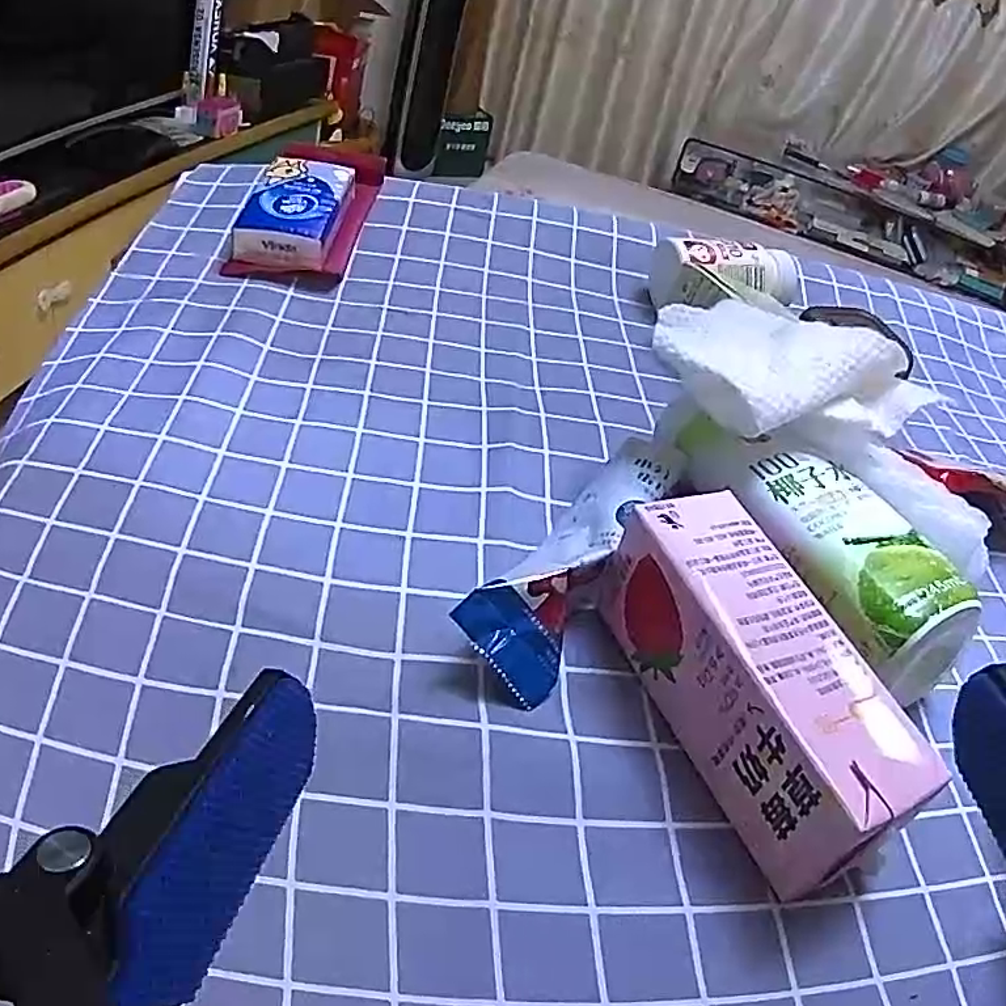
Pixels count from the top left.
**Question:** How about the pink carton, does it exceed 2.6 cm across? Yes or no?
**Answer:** Yes.

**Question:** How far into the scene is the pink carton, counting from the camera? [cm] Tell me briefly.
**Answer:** Roughly 19.8 cm from the viewpoint.

